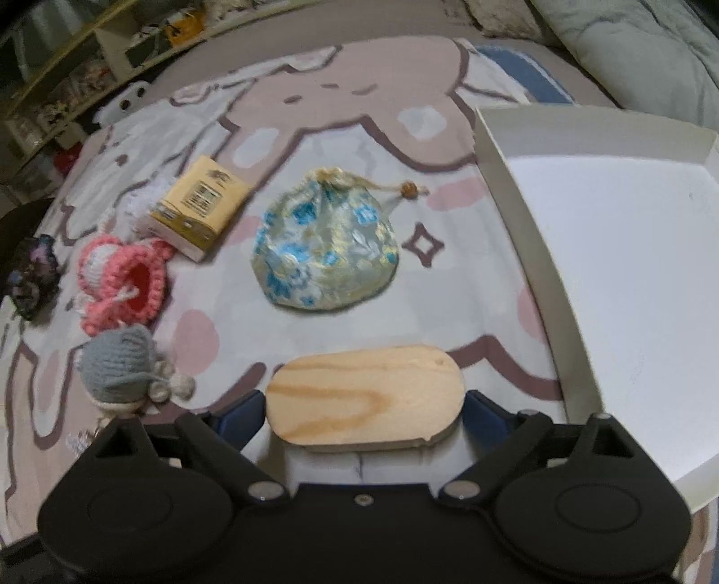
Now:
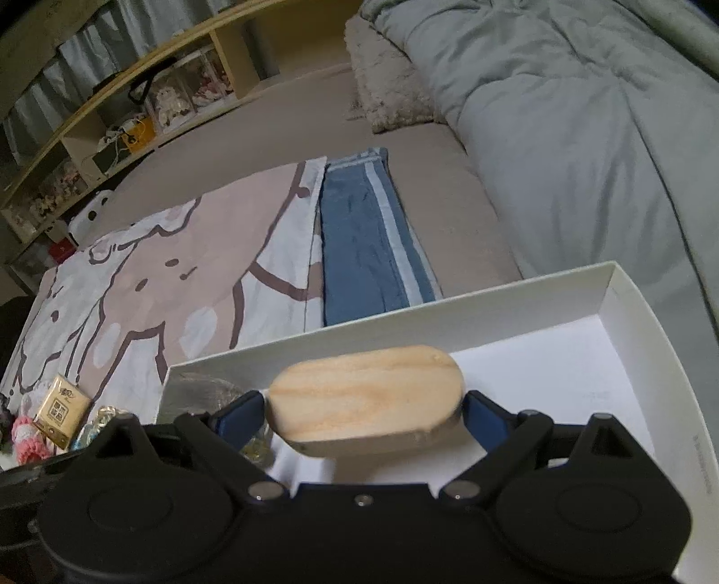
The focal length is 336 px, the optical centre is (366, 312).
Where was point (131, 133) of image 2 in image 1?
[177, 25]
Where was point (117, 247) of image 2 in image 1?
[221, 87]
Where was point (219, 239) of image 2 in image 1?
[395, 69]
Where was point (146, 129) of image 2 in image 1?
[196, 22]
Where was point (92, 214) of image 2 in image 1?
[125, 103]
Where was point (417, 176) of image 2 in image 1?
[547, 69]
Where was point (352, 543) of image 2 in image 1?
on the gripper
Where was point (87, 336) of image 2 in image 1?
[207, 149]
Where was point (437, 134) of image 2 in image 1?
[543, 49]
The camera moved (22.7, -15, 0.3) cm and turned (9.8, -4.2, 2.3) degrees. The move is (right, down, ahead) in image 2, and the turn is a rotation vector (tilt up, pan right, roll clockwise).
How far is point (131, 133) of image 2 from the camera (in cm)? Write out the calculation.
In image 1: (177, 25)
Lens distortion: too large to triangulate
Depth ≈ 82.3 cm
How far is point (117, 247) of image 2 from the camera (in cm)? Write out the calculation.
In image 1: (221, 87)
Lens distortion: too large to triangulate
Depth ≈ 45.7 cm
